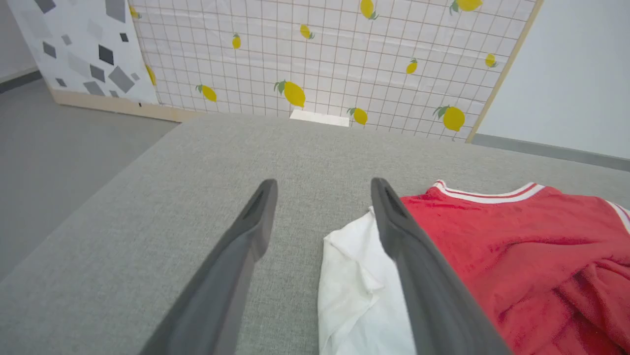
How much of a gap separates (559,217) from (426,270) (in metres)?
0.283

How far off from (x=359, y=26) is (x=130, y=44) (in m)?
0.816

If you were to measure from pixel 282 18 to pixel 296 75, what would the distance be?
0.179 m

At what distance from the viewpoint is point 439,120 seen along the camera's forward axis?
0.877m

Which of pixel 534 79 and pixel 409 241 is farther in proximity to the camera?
pixel 534 79

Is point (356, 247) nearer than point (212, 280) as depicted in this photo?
No

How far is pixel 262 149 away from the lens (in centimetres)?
32.9

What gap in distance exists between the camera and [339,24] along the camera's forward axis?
732 mm

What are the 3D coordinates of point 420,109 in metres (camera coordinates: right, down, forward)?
(0.381, -0.214, 0.861)

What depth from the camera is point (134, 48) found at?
853mm

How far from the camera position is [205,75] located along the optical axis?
2.914 ft

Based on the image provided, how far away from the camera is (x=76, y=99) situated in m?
1.046

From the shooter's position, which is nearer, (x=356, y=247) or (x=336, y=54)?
(x=356, y=247)

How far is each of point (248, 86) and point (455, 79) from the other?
721 mm

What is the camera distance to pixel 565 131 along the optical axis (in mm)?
1013

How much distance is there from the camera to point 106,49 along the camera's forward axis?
2.851 feet

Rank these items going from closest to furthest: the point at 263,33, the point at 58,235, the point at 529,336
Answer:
the point at 529,336 < the point at 58,235 < the point at 263,33

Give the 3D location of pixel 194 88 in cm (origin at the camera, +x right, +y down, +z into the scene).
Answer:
(-46.9, -31.5, 92.8)

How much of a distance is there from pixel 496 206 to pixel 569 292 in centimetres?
10.5

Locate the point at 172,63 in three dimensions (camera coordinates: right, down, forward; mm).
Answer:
(-527, -391, 876)

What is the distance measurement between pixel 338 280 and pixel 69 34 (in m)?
1.293

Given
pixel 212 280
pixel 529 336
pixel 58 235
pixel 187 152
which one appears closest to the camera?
pixel 212 280

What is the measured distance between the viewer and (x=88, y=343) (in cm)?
15.0
